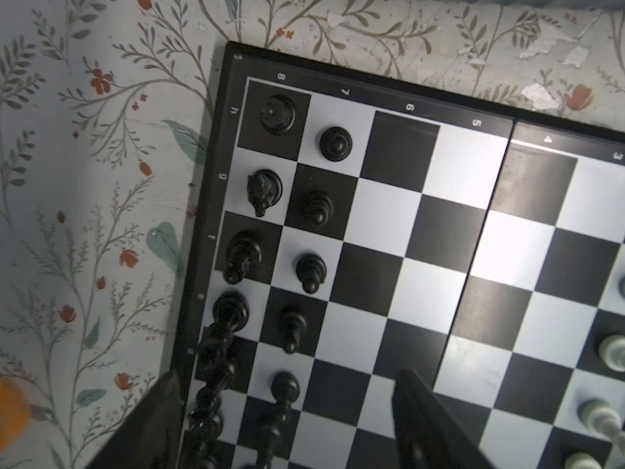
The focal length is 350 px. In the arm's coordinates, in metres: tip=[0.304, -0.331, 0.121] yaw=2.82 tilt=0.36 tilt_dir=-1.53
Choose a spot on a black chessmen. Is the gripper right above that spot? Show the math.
Black chessmen: pixel (283, 383)
Where the gripper would land: (303, 278)
Gap right in the picture ≈ -0.011 m
Gap up in the picture ≈ -0.059 m
Picture right, in the arm's axes = (cos(yaw), sin(yaw)) = (cos(2.82), sin(2.82)) = (-0.949, 0.316)
Picture up, in the arm's axes = (-sin(yaw), cos(yaw)) = (-0.316, -0.949)
Move = gap right × picture right + gap up × picture up = -0.011 × (-0.949, 0.316) + (-0.059) × (-0.316, -0.949) = (0.029, 0.053) m
Target = tip + move = (0.304, -0.331) + (0.029, 0.053) = (0.333, -0.278) m
Length of the move = √(0.029² + 0.053²) = 0.060 m
Lined up (within 0.02 m)? 0.060 ≥ 0.02, so no
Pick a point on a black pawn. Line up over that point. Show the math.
Black pawn: pixel (335, 140)
Where the gripper would land: (303, 278)
Gap right in the picture ≈ 0.015 m
Gap up in the picture ≈ 0.063 m
Picture right, in the arm's axes = (cos(yaw), sin(yaw)) = (cos(2.82), sin(2.82)) = (-0.949, 0.316)
Picture up, in the arm's axes = (-sin(yaw), cos(yaw)) = (-0.316, -0.949)
Move = gap right × picture right + gap up × picture up = 0.015 × (-0.949, 0.316) + 0.063 × (-0.316, -0.949) = (-0.034, -0.055) m
Target = tip + move = (0.304, -0.331) + (-0.034, -0.055) = (0.270, -0.386) m
Length of the move = √((-0.034)² + (-0.055)²) = 0.065 m
Lined up before moving (within 0.02 m)? 0.065 ≥ 0.02, so no
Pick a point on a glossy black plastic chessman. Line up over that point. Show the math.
Glossy black plastic chessman: pixel (231, 312)
Where the gripper would land: (303, 278)
Gap right in the picture ≈ -0.037 m
Gap up in the picture ≈ -0.019 m
Picture right, in the arm's axes = (cos(yaw), sin(yaw)) = (cos(2.82), sin(2.82)) = (-0.949, 0.316)
Picture up, in the arm's axes = (-sin(yaw), cos(yaw)) = (-0.316, -0.949)
Move = gap right × picture right + gap up × picture up = -0.037 × (-0.949, 0.316) + (-0.019) × (-0.316, -0.949) = (0.041, 0.006) m
Target = tip + move = (0.304, -0.331) + (0.041, 0.006) = (0.345, -0.325) m
Length of the move = √(0.041² + 0.006²) = 0.041 m
Lined up before moving (within 0.02 m)? 0.041 ≥ 0.02, so no
